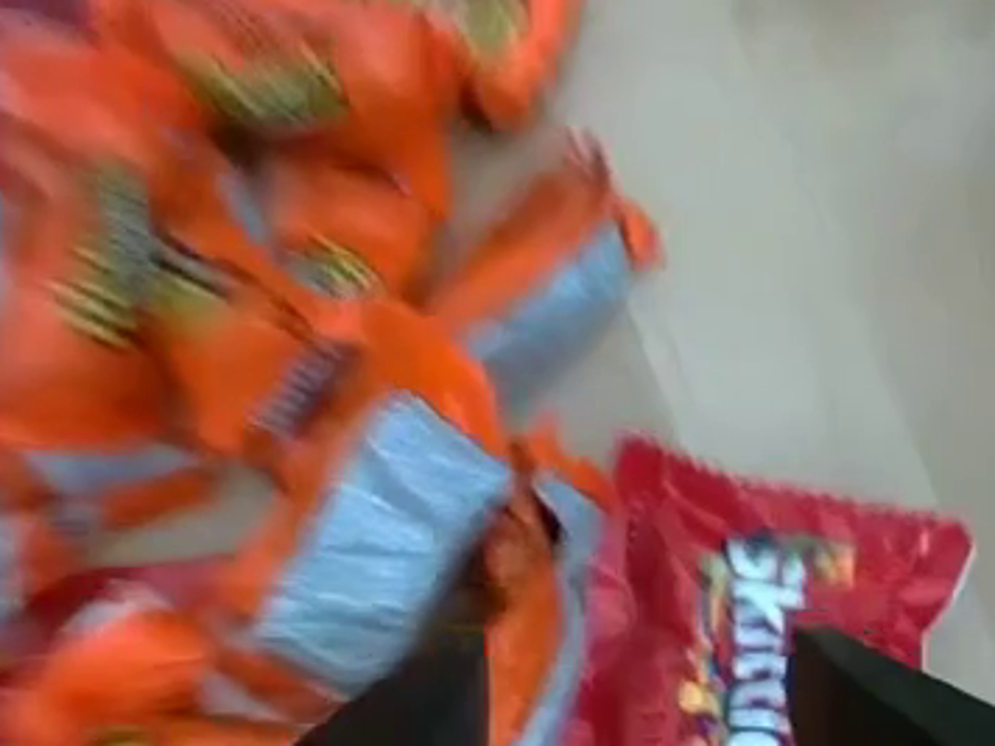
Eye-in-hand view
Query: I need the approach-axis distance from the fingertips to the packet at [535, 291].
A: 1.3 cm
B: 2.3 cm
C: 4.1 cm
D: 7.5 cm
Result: D
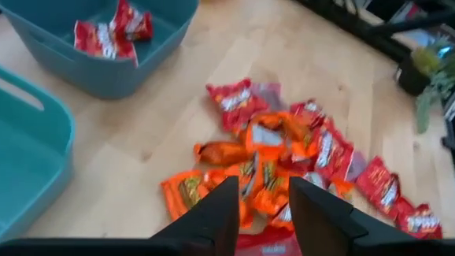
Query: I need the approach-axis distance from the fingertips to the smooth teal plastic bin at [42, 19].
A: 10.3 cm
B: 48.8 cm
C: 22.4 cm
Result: C
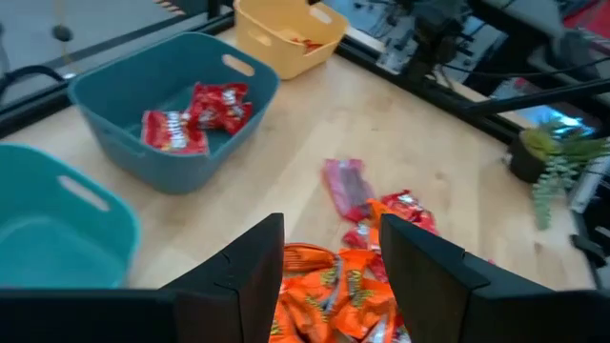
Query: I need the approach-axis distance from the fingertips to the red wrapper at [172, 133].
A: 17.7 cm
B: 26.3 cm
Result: B
